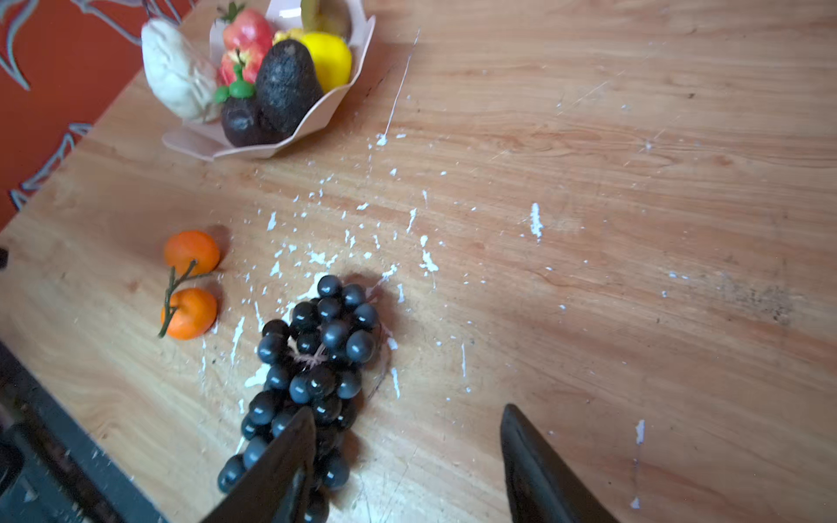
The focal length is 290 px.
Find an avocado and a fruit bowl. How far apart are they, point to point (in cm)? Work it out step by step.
Avocado: pixel (289, 91), depth ≈ 25.0 cm
Fruit bowl: pixel (199, 140), depth ≈ 32.2 cm
Gap in the image plane ≈ 12.9 cm
Depth gap = 32.2 - 25.0 = 7.2 cm
Distance = √(gap in the image plane² + depth gap²) = √(12.9² + 7.2²) = 14.8 cm
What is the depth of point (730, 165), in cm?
21.3
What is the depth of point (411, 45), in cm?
36.6
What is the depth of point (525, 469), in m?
0.08
